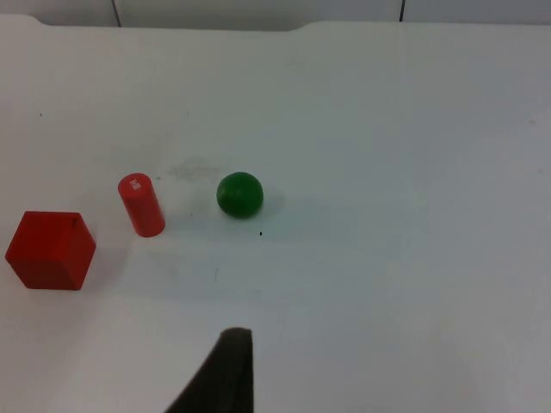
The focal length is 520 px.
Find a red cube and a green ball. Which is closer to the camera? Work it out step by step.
Red cube: at (52, 245), depth ≈ 42.6 cm
Green ball: at (239, 195), depth ≈ 48.1 cm
Depths: 42.6 < 48.1
Closer: red cube
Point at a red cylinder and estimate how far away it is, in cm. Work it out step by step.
Position in the image: (136, 191)
Edges: (127, 211), (156, 199)
Size in the image = √((156 − 127)² + (211 − 199)²) = 31 px
True size ≈ 2.7 cm
Distance from the camera = focal length × true size / size in the image = 520 × 2.7 / 31 = 45.3 cm
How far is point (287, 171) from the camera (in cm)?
54.6
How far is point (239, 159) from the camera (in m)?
0.561
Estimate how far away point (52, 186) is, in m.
0.545
